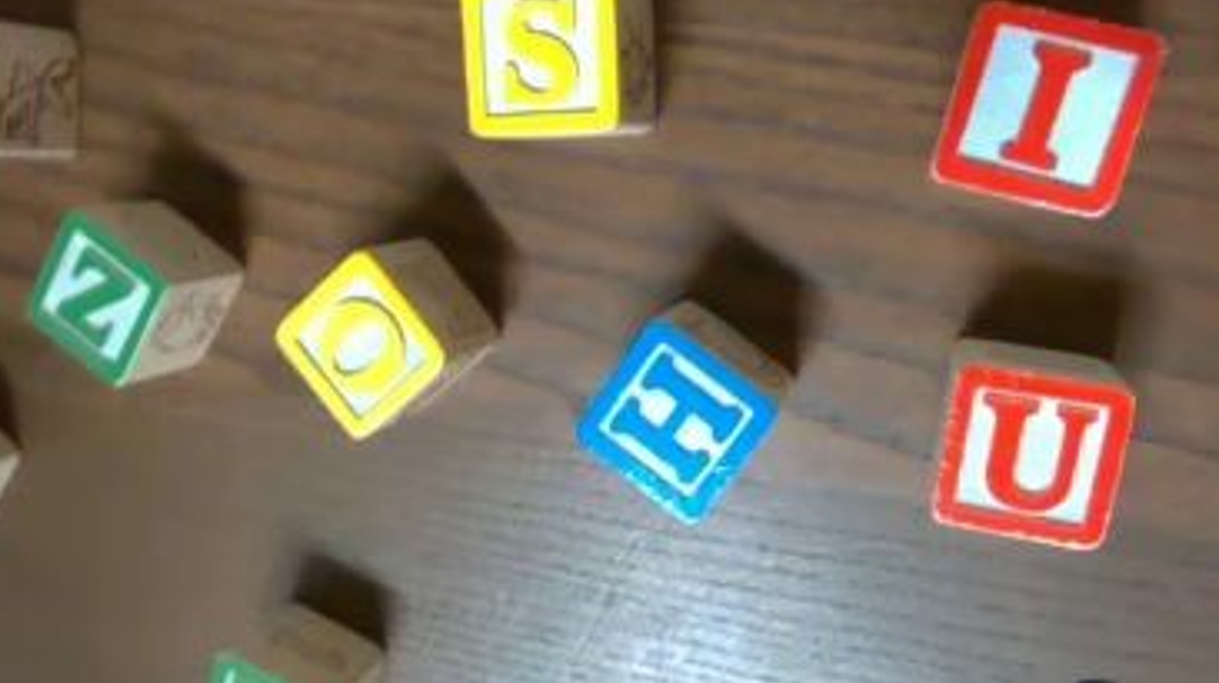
Input: Counting items across the picture from one side, which side, left or right, should you count from for the yellow block at (541, 11) to be counted after the green-faced cube at (141, 281)?
Output: left
Input: Going straight to the green-faced cube at (141, 281) from the blue-framed block at (674, 421), does the wrist move toward the image's left or right side?
Output: left
